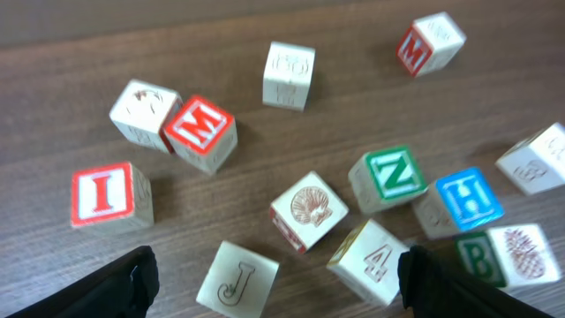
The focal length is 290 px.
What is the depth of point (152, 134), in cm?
16.5
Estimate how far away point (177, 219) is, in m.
0.17
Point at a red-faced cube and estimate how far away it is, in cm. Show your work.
Pixel: (200, 132)
Endpoints: (177, 114), (229, 153)
Size in pixels = sqrt((229 - 177)**2 + (153 - 114)**2) = 65 px
Actual size ~ 3.8 cm
Depth = focal length * actual size / size in pixels = 290 * 3.8 / 65 = 17.0 cm
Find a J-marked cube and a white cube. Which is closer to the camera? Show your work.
J-marked cube: pixel (234, 291), depth ~ 13.1 cm
White cube: pixel (289, 69), depth ~ 18.3 cm
Depths: 13.1 < 18.3
Answer: J-marked cube
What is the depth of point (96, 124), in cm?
19.1
